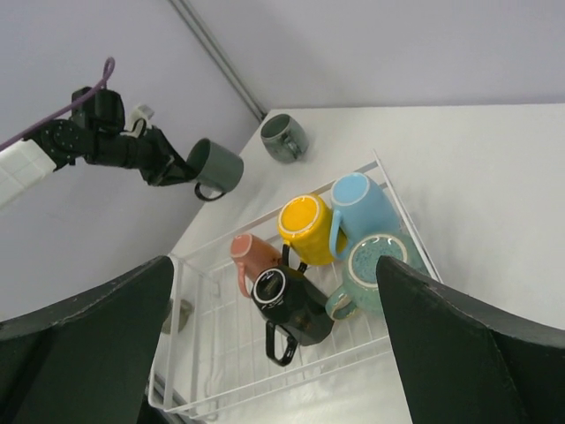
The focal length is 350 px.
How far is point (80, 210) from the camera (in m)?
0.750
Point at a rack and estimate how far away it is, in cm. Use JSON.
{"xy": [214, 362], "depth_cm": 59.6}
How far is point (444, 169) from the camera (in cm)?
58.8
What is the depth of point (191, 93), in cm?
88.3
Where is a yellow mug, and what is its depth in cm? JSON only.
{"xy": [305, 218], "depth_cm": 50.4}
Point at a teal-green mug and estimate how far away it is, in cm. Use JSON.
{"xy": [357, 291], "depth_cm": 40.2}
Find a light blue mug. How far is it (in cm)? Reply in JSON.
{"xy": [364, 211], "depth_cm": 45.9}
